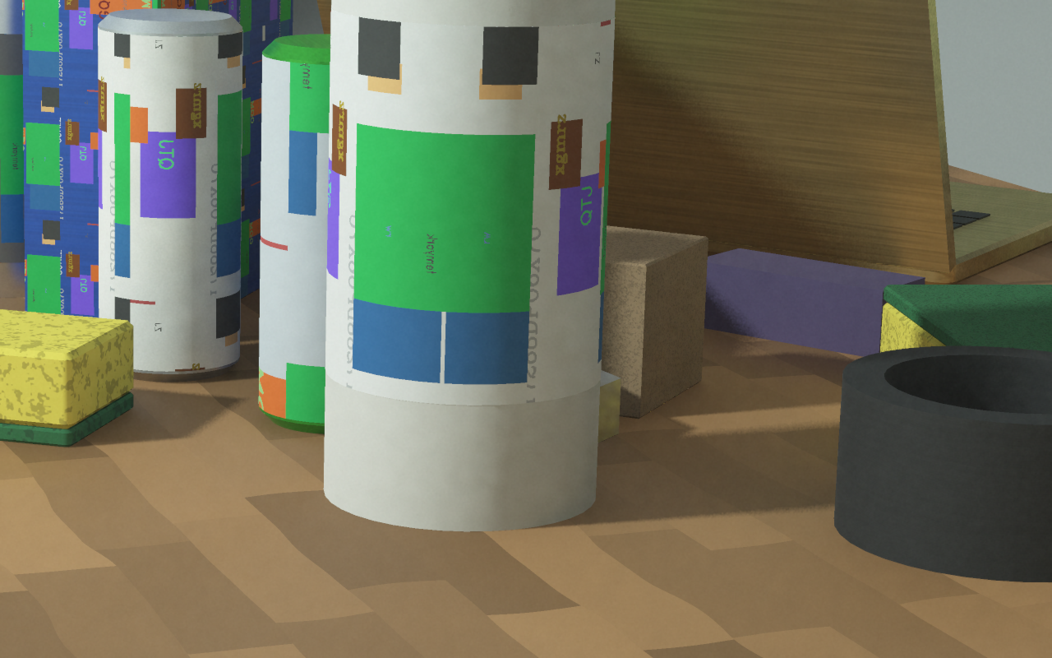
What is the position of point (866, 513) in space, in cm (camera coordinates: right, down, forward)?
(10.4, 5.6, 80.2)

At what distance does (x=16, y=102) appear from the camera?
1.100 m

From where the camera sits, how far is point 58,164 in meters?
1.026

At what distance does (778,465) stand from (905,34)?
0.313 metres

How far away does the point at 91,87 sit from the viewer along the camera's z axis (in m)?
1.017

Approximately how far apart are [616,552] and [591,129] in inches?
5.06

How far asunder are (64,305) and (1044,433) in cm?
43.0

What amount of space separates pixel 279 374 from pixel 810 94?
1.196ft

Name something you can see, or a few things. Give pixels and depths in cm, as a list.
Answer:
- block (798, 300): 107.4 cm

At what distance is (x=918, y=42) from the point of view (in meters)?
1.143

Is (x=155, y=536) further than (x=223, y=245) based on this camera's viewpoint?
No

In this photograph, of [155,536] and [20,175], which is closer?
[155,536]

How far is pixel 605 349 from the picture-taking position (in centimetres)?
95.1

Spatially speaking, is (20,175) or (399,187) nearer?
(399,187)

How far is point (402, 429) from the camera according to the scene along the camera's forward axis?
0.807 m

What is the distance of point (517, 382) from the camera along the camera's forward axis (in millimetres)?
803

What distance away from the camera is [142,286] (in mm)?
971

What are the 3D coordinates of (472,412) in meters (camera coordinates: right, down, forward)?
(-0.016, 0.025, 0.802)
